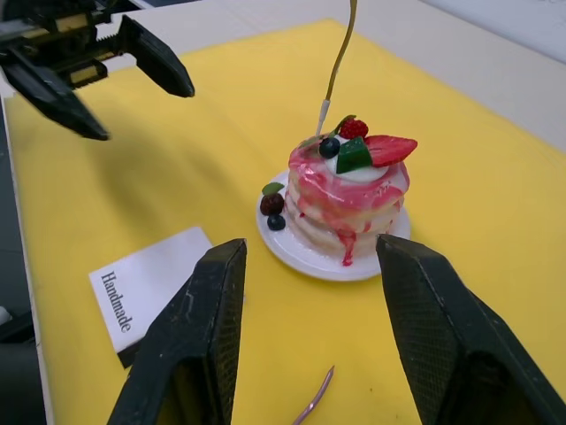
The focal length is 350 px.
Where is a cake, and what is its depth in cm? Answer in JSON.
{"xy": [348, 177], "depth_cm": 21.9}
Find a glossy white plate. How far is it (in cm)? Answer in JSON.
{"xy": [289, 248], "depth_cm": 25.6}
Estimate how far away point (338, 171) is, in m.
0.222
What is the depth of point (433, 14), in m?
0.707
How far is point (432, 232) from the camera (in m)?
0.290
